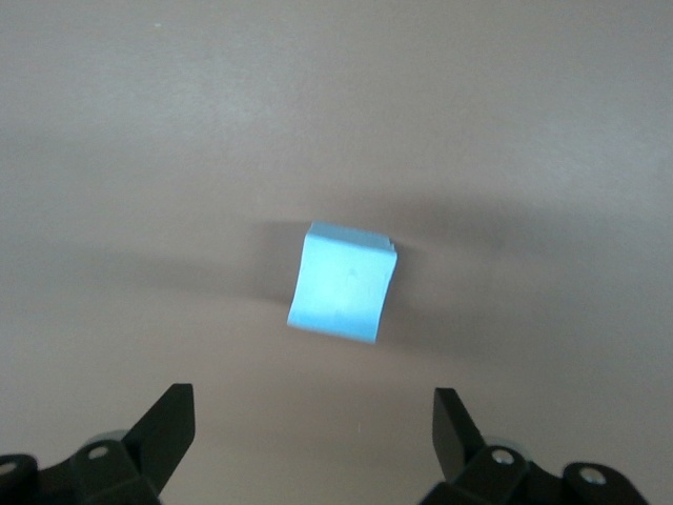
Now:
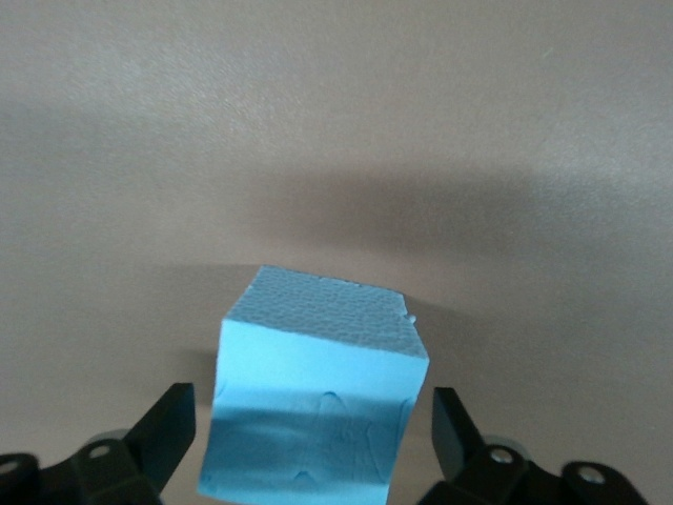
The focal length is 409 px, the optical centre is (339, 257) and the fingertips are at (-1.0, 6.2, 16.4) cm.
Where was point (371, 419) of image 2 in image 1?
[370, 284]
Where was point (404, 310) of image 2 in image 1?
[388, 240]
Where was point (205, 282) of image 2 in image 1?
[288, 231]
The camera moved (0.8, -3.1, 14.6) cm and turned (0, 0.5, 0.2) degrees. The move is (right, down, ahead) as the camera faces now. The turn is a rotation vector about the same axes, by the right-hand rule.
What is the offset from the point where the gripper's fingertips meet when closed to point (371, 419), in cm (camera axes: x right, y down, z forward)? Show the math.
Match in image 1: (370, 284)
Lens distortion: small
Corrected for the turn = (370, 284) rotated by (0, -0.5, -0.2) degrees = (367, 284)
Shift in y = 284 − 419 = -135 px
Pixels from centre = 284 − 257 = 27 px
Depth = (focal length × move down − pixels from centre × move ahead) ÷ shift = (409 × (-3.1) − 27 × 14.6) ÷ (-135) = (-1267.9 − 394.2) ÷ (-135) = -1662.1 ÷ (-135) = 12.3 cm
Right of the camera = (x − centre x) × depth ÷ focal length = (371 − 339) × 12.3 ÷ 409 = 1.0 cm
Down from the camera = (y − centre y) × depth ÷ focal length = (419 − 257) × 12.3 ÷ 409 = 4.9 cm
Offset = (right, down, depth) − fingertips = (1.0, 4.9, 12.3) − (-1.0, 6.2, 16.4) = (2.0, -1.3, -4.1) cm
Would closing now pinch that exact spot? maybe
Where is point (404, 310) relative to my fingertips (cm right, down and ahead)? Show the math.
Match in image 1: (388, 240)
Lens distortion: small
Corrected for the turn = (388, 240) rotated by (0, -0.5, -0.2) degrees = (384, 240)
Shift in y = 240 − 310 = -70 px
Pixels from centre = 240 − 257 = -17 px
Depth = (focal length × move down − pixels from centre × move ahead) ÷ shift = (409 × (-3.1) − (-17) × 14.6) ÷ (-70) = (-1267.9 − (-248.2)) ÷ (-70) = -1019.7 ÷ (-70) = 14.6 cm
Right of the camera = (x − centre x) × depth ÷ focal length = (404 − 339) × 14.6 ÷ 409 = 2.3 cm
Down from the camera = (y − centre y) × depth ÷ focal length = (310 − 257) × 14.6 ÷ 409 = 1.9 cm
Offset = (right, down, depth) − fingertips = (2.3, 1.9, 14.6) − (-1.0, 6.2, 16.4) = (3.3, -4.3, -1.8) cm
Would closing now pinch that exact spot? no
